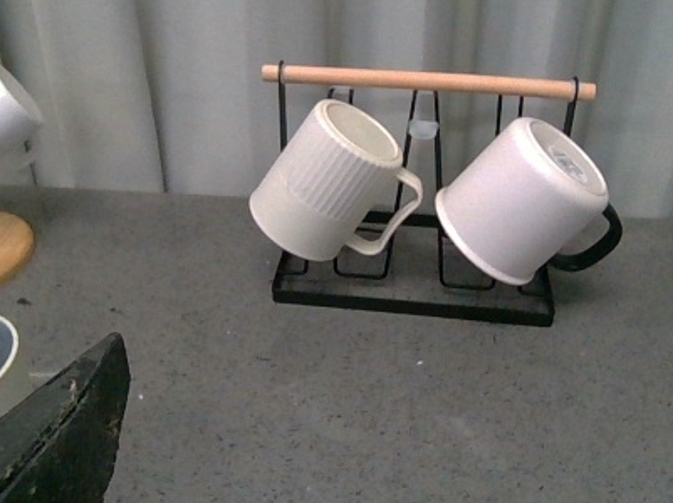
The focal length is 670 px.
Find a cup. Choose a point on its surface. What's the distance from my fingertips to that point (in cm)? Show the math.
Where the fingertips would meet: at (387, 351), depth: about 10.0 cm
Cup: at (331, 175), depth: about 46.3 cm
Forward = object depth - fingertip depth = 46.3 - 10.0 = 36.3 cm
Right of the fingertips: about -1.0 cm
Down from the fingertips: about -4.0 cm
Straight-line distance = sqrt(forward^2 + right^2 + down^2) = sqrt(36.3^2 + (-1.0)^2 + (-4.0)^2) = 36.5 cm
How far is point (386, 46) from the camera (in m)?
0.61
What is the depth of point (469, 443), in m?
0.43
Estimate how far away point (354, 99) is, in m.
0.56
